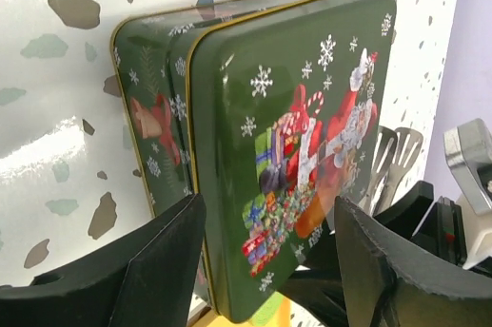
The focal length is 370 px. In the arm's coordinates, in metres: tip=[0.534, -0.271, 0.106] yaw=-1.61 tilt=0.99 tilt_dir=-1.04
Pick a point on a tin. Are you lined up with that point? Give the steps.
Tin: pixel (283, 117)
Going straight down, the gripper lands at: (228, 183)
Offset right in the picture ≈ 0.034 m
Offset up in the picture ≈ 0.021 m
Picture right, in the arm's axes = (cos(yaw), sin(yaw)) = (cos(-1.61), sin(-1.61)) = (-0.039, -0.999)
Picture up, in the arm's axes = (-sin(yaw), cos(yaw)) = (0.999, -0.039)
Move = offset right × picture right + offset up × picture up = 0.034 × (-0.039, -0.999) + 0.021 × (0.999, -0.039) = (0.020, -0.035) m
New position = tip + move = (0.534, -0.271) + (0.020, -0.035) = (0.554, -0.306) m
Distance to move = √(0.020² + (-0.035)²) = 0.040 m
Lined up (within 0.02 m)? 0.040 ≥ 0.02, so no
